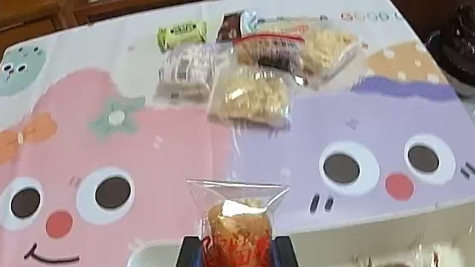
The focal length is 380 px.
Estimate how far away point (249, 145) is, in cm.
40.5
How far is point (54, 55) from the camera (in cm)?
52.0
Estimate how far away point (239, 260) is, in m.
0.111
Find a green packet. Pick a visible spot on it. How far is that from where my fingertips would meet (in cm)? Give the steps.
Where the fingertips would meet: at (229, 253), depth ≈ 13.1 cm
Green packet: at (187, 32), depth ≈ 49.6 cm
Ahead = object depth - fingertip depth = 49.6 - 13.1 = 36.5 cm
Right of the fingertips ≈ -5.9 cm
Down from the fingertips ≈ -20.5 cm
Straight-line distance = sqrt(ahead^2 + right^2 + down^2) = sqrt(36.5^2 + (-5.9)^2 + (-20.5)^2) = 42.3 cm
